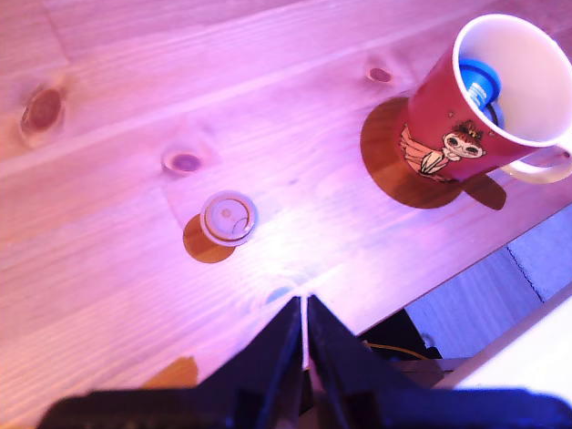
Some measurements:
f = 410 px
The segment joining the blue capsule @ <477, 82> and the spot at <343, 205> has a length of 109 mm.
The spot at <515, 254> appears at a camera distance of 1207 mm.
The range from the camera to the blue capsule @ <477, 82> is 249 mm.
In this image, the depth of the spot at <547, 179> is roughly 264 mm.
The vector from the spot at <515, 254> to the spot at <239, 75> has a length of 1183 mm.
